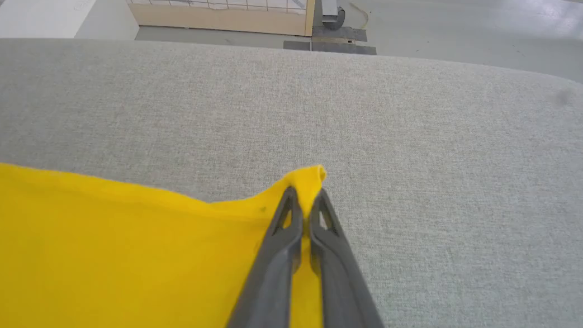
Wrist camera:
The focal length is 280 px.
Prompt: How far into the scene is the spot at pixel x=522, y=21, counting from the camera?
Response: Its depth is about 84.2cm.

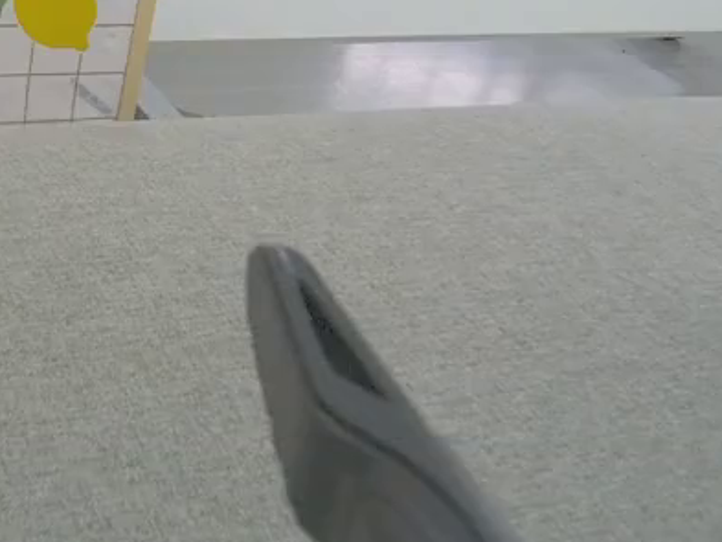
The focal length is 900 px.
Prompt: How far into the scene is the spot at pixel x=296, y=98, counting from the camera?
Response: Its depth is about 123.3cm.

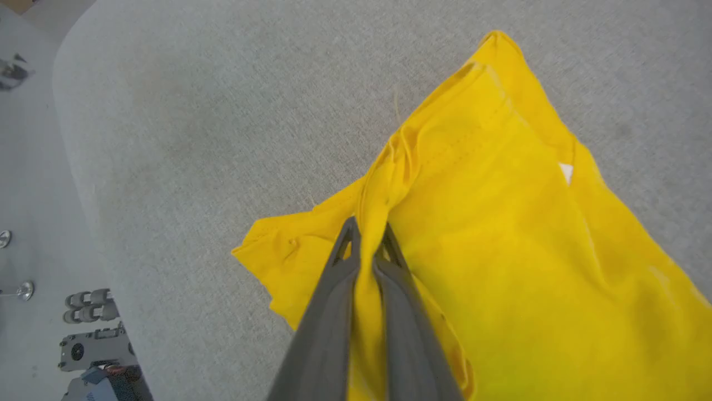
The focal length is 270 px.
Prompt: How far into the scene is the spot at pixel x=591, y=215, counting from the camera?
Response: Its depth is about 12.5cm.

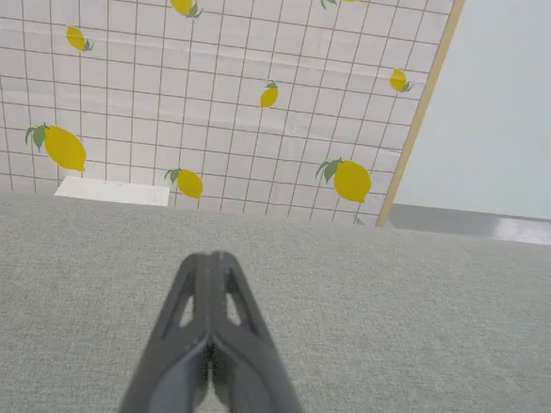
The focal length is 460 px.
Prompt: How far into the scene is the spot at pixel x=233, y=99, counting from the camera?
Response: Its depth is about 89.0cm.

